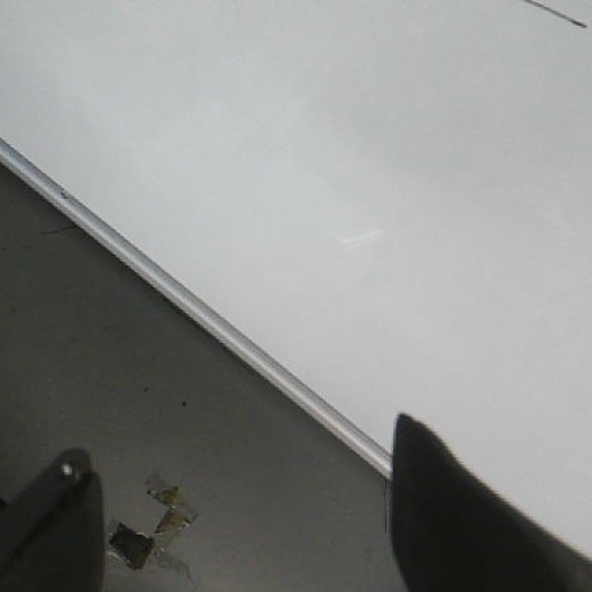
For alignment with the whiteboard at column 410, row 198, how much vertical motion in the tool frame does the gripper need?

Up 0.1 inches

